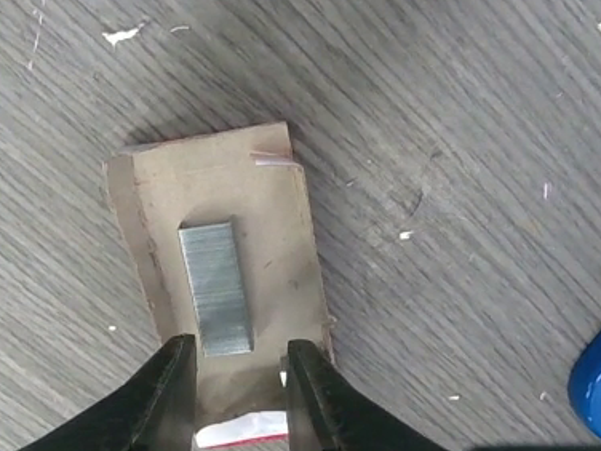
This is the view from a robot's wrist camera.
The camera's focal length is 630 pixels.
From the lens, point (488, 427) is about 17 centimeters away.
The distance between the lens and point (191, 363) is 13 centimeters.
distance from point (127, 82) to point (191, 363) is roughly 6 centimeters
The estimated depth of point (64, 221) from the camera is 15 centimeters.
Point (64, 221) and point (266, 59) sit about 6 centimeters from each other.
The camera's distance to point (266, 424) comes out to 16 centimeters.
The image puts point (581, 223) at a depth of 15 centimeters.
